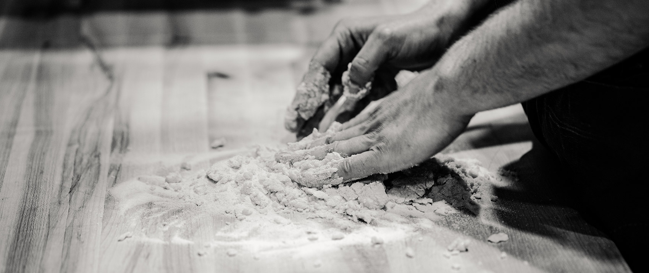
**Question:** Work out how long the crumbled dough at (x=307, y=201) is.
**Answer:** 40.0 cm.

**Question:** distance from camera to the crumbled dough at (x=307, y=201)?
**Answer:** 87.2 cm.

